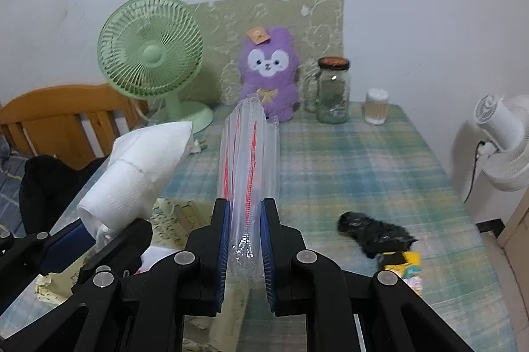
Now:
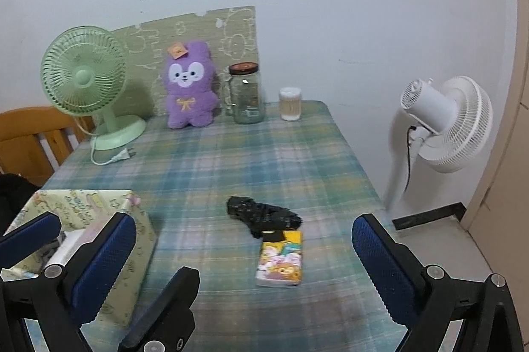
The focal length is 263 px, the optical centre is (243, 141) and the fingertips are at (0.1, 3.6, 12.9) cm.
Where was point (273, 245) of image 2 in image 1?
[395, 268]
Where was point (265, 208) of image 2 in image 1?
[381, 226]
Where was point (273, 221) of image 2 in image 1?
[391, 241]
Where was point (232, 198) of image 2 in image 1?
[347, 213]
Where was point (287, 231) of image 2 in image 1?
[406, 253]
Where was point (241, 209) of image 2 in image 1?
[361, 227]
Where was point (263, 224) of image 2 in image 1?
[381, 244]
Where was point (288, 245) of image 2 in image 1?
[410, 268]
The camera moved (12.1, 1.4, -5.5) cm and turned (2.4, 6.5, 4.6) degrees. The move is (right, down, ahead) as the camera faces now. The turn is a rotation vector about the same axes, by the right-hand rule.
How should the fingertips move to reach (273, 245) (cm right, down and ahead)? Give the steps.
Same point in image 1: (395, 268)
Lens distortion: too large to triangulate
Depth by eye ≈ 30.6 cm
Right of the camera ≈ 3.7 cm
Down from the camera ≈ 12.9 cm
From the fingertips = (right, down, depth) - fingertips = (3.7, 12.9, 30.6) - (0.1, 3.6, 12.9) = (3.6, 9.3, 17.7) cm
Is that point where the fingertips would close? no
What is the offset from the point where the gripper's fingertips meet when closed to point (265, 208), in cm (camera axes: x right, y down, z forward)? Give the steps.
Same point in image 1: (381, 226)
Lens distortion: too large to triangulate
Depth by eye ≈ 35.8 cm
Right of the camera ≈ 3.2 cm
Down from the camera ≈ 9.4 cm
From the fingertips = (right, down, depth) - fingertips = (3.2, 9.4, 35.8) - (0.1, 3.6, 12.9) = (3.1, 5.8, 22.9) cm
Is that point where the fingertips would close? no
